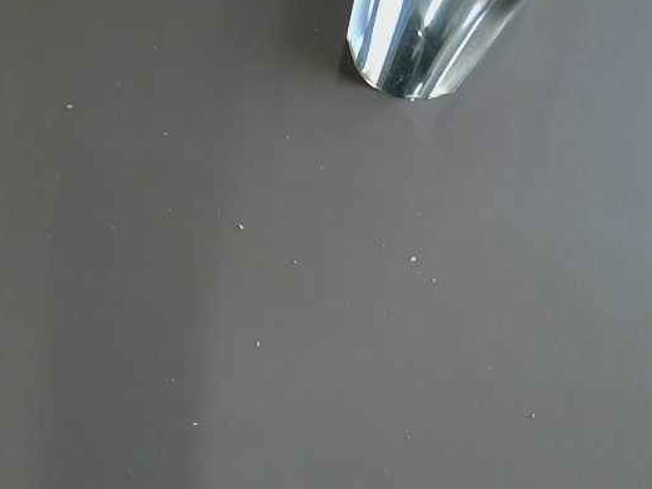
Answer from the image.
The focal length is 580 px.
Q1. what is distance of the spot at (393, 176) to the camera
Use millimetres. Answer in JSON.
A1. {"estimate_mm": 339}

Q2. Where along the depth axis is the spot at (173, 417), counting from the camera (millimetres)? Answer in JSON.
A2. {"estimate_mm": 341}

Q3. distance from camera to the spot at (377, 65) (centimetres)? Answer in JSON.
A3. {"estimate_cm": 32}

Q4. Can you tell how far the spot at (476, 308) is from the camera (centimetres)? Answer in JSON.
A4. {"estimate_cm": 35}

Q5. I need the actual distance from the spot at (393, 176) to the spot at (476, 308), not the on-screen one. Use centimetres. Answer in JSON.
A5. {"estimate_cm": 9}

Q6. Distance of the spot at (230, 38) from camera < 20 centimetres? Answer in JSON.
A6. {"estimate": false}

